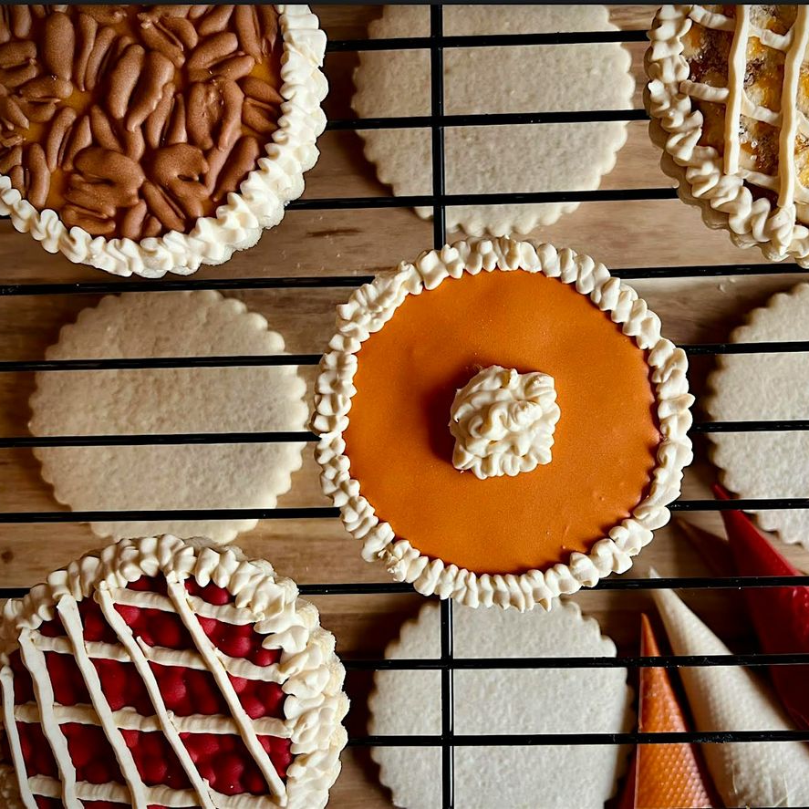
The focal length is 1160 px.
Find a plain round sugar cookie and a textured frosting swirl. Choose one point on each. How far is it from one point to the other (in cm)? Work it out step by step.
Plain round sugar cookie: pixel (170, 413), depth ≈ 31.6 cm
Textured frosting swirl: pixel (503, 421), depth ≈ 22.0 cm
Gap across the image ≈ 9.0 cm
Depth gap = 31.6 − 22.0 = 9.6 cm
Distance = √(gap across the image² + depth gap²) = √(9.0² + 9.6²) = 13.2 cm
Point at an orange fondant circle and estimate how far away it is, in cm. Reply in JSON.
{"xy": [427, 443], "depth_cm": 23.2}
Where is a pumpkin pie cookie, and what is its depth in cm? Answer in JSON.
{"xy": [500, 422], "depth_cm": 22.0}
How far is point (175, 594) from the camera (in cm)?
22.9
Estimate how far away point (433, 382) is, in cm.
23.2
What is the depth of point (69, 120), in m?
0.234
